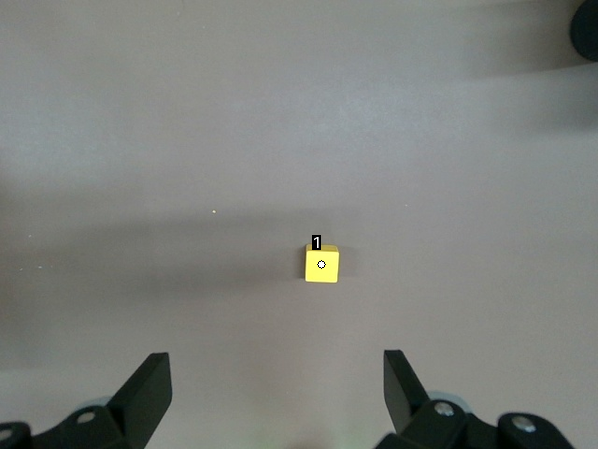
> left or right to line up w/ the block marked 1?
Right.
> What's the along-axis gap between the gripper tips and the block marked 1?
Approximately 38.2 cm.
